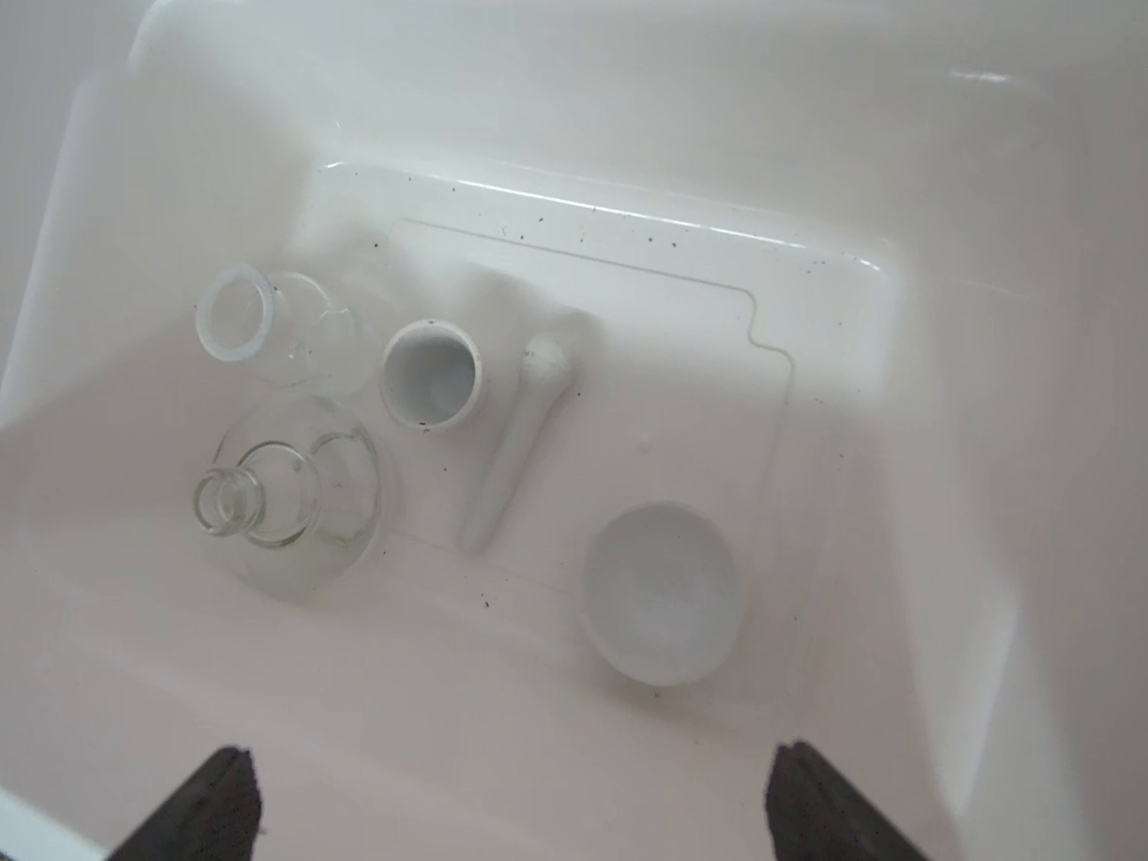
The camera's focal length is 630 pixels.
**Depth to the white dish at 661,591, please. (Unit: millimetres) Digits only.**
244

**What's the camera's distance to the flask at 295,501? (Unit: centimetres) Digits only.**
24.5

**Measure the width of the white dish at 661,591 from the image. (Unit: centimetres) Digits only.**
6.1

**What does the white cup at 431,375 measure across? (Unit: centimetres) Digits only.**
4.2

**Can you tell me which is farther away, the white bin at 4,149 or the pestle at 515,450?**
pestle

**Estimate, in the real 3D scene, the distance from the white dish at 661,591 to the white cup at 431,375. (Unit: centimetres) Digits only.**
12.2

